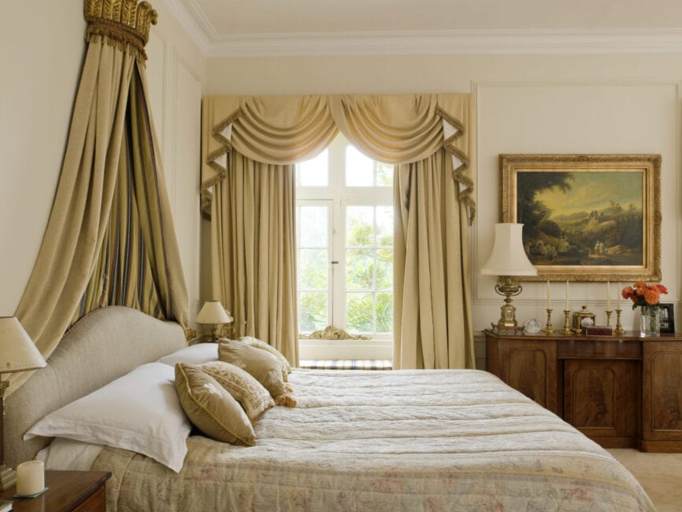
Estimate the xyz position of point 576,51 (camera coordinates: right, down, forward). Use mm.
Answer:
(1834, -1593, 4513)

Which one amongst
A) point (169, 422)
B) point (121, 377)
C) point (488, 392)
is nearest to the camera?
point (169, 422)

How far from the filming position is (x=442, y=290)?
173 inches

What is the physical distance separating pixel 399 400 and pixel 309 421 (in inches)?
22.1

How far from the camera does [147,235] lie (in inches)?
124

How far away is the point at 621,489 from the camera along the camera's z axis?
6.54 ft

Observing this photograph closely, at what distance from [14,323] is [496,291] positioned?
3573 mm

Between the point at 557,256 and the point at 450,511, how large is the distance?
2.98m

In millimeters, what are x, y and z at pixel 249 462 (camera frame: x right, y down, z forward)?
(-327, 743, 2062)

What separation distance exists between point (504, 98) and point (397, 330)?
200cm

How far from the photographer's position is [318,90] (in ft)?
15.0

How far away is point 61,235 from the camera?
2.34 metres

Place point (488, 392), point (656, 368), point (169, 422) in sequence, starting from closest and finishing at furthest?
1. point (169, 422)
2. point (488, 392)
3. point (656, 368)

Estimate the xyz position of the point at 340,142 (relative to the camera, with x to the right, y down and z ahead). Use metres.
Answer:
(-0.01, -0.95, 4.80)

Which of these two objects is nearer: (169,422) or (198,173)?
(169,422)

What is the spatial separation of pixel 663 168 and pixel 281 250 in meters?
3.04

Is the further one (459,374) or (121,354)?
(459,374)

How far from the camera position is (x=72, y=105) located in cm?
254

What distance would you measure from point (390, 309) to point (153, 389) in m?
2.73

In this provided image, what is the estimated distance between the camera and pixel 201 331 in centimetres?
430

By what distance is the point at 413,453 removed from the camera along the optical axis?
217 centimetres

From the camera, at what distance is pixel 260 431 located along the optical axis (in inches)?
95.3

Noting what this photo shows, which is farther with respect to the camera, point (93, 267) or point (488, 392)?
point (488, 392)
